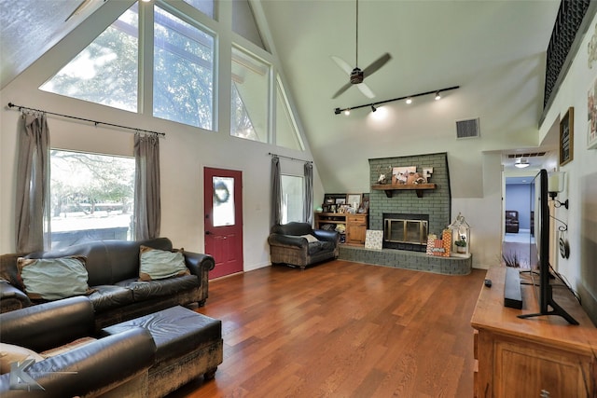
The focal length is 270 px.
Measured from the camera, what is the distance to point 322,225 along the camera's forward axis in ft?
24.8

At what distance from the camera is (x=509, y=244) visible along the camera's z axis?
8.30m

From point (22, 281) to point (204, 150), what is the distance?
2.81 m

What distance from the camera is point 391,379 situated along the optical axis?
2.12 meters

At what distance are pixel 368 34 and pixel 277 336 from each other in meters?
4.82

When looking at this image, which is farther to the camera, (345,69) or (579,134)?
(345,69)

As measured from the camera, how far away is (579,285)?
196 centimetres

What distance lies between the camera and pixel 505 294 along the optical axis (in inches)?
71.7

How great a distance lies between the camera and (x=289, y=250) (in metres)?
5.62

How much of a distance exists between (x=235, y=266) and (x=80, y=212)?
2579 mm

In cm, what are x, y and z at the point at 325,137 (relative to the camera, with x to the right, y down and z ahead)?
(65, -152, 672)

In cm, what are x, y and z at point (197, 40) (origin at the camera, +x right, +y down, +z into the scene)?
(-174, -273, 470)

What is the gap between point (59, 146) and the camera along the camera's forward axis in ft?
10.4

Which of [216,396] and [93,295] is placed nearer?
[216,396]

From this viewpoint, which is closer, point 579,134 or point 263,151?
point 579,134

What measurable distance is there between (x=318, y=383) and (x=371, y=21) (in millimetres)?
5062

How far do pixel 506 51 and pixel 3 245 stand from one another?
677 cm

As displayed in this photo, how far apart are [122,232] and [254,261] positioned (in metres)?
2.47

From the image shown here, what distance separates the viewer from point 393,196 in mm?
6555

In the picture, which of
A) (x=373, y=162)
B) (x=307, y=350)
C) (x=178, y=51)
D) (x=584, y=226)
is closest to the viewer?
(x=584, y=226)

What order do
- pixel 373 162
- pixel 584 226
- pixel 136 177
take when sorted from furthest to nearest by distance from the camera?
1. pixel 373 162
2. pixel 136 177
3. pixel 584 226

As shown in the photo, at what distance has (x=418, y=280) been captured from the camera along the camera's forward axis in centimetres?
487

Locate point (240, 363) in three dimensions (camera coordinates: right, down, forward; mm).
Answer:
(-495, 1402, 2318)
